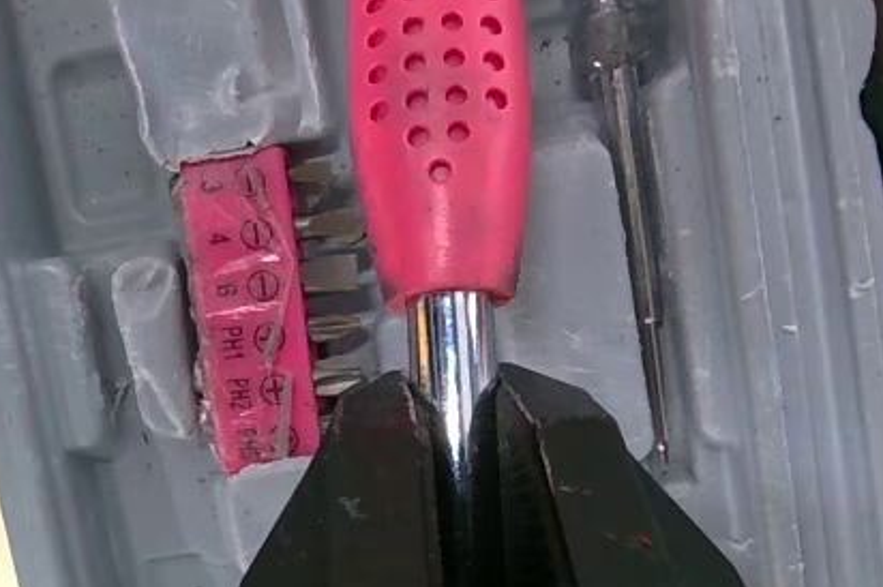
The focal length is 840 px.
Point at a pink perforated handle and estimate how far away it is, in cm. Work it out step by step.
Pixel: (436, 13)
Opposite edges: (351, 62), (526, 52)
Size in the image = sqrt((526 - 351)**2 + (62 - 52)**2) = 175 px
Real size ~ 2.1 cm
Depth = focal length * real size / size in the image = 840 * 2.1 / 175 = 10.1 cm
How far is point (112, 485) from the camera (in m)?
0.136
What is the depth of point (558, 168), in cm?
11.7
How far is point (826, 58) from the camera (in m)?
0.114
